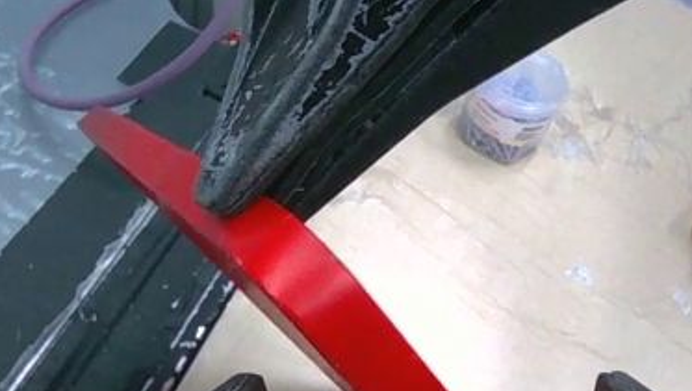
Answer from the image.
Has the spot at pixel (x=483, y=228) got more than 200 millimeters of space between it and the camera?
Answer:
yep
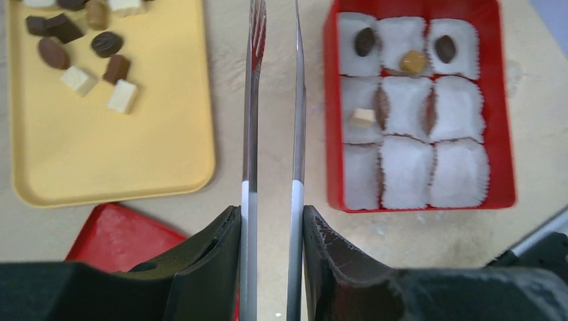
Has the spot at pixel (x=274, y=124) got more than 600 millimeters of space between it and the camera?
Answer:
nope
